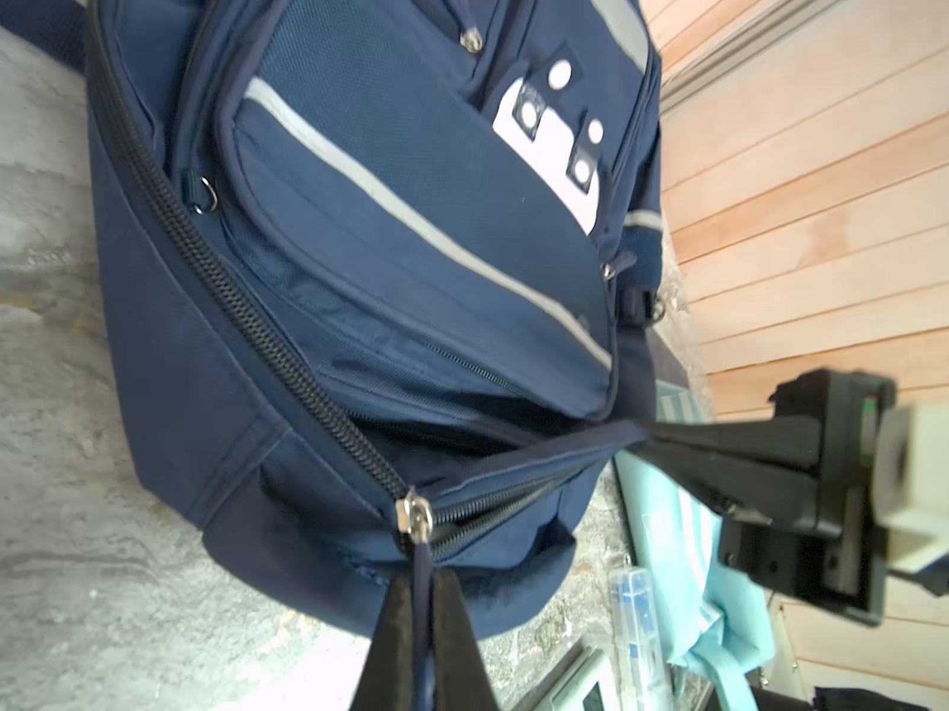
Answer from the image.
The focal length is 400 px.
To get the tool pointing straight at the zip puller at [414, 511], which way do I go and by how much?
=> Left: 1 millimetre and up: 11 millimetres.
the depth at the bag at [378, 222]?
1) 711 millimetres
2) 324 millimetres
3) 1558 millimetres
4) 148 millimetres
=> 4
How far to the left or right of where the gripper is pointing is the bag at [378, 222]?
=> Left: 14 millimetres.
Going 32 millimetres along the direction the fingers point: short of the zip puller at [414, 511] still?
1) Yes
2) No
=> 2
